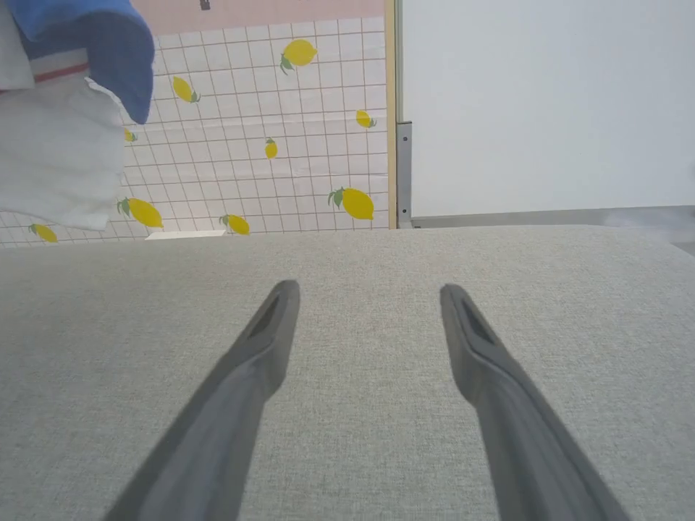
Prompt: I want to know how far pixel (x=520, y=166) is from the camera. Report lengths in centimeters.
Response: Around 100.5 centimeters.

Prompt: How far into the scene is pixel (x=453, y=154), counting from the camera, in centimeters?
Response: Pixel (x=453, y=154) sits about 100.0 centimeters away.

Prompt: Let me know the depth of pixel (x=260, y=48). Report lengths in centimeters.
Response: Around 75.5 centimeters.

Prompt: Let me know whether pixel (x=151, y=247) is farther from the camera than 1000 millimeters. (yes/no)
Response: No.

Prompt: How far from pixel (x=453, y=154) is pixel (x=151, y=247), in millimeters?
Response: Estimated: 832 millimeters.

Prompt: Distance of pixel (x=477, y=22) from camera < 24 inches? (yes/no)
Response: No.

